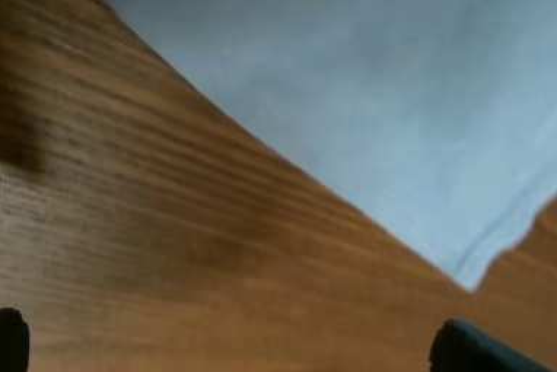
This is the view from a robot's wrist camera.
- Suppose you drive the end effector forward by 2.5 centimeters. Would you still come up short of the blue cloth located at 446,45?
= Yes.
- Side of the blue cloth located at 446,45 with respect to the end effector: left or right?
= right
